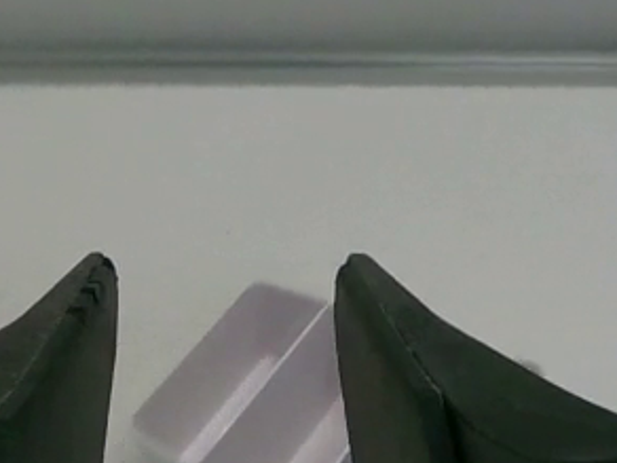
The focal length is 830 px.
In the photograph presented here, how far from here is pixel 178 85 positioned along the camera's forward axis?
0.590m

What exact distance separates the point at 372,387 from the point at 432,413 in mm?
28

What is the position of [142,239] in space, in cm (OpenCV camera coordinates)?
(-10.3, 0.5, 50.9)

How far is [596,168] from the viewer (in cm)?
51.6

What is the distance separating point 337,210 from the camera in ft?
1.677

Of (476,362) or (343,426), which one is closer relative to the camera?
(476,362)

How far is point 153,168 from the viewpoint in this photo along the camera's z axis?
1.782ft

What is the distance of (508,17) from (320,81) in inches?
5.68

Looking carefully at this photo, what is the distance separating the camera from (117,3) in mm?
628

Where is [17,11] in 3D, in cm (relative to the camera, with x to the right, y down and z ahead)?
(-23.7, -17.9, 64.6)

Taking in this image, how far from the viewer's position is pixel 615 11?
1.928ft

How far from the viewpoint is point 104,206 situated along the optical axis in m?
0.528

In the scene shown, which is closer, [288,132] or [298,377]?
[298,377]

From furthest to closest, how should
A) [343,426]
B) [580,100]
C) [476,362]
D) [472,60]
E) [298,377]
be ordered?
[472,60] → [580,100] → [343,426] → [298,377] → [476,362]

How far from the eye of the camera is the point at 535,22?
60.1 centimetres

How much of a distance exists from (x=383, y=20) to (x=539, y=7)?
111mm

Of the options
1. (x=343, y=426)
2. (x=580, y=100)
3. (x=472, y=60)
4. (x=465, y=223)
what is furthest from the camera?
(x=472, y=60)

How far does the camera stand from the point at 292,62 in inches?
24.12

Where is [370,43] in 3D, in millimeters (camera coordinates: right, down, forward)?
(47, -144, 630)

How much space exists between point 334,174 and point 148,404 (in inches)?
8.38

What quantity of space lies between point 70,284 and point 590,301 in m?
0.387

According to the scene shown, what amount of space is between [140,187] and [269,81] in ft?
0.411

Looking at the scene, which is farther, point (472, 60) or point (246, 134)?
point (472, 60)
